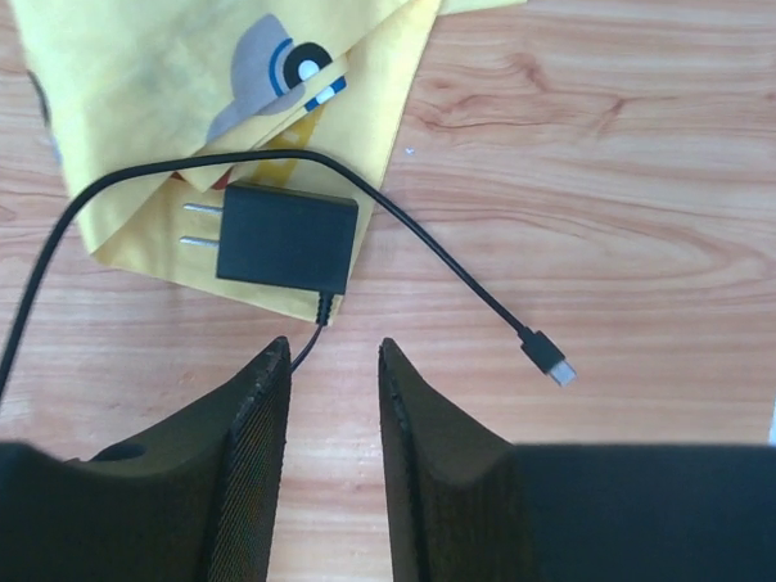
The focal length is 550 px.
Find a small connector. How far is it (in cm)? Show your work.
Location: (540, 348)
Edges: (522, 331), (572, 381)
Span in the image = sqrt((572 - 522)^2 + (381 - 331)^2) = 71 px
Real span: about 2.7 cm
Depth = focal length * real span / span in the image = 550 * 2.7 / 71 = 20.9 cm
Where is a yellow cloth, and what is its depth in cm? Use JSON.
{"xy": [139, 37], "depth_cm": 16.6}
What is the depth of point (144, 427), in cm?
23.8
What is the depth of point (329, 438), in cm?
24.8
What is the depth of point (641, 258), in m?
0.243
